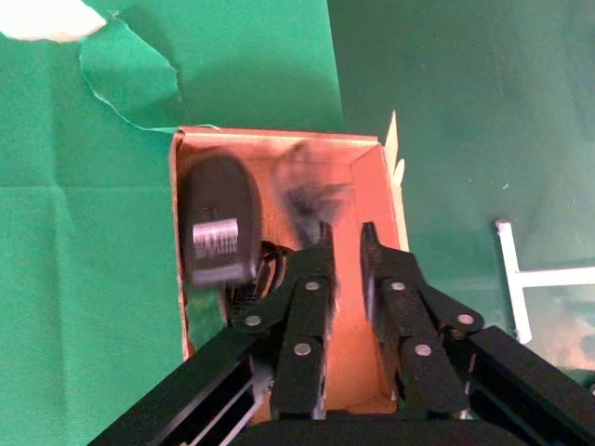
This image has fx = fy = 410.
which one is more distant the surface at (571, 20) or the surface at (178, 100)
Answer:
The surface at (571, 20).
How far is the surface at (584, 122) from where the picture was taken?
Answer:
2.11 m.
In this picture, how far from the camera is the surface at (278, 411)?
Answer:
0.07 m.
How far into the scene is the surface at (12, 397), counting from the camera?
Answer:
0.26 m.
